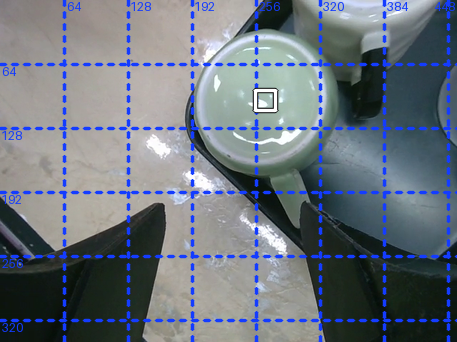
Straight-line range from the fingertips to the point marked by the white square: 0.061 meters.
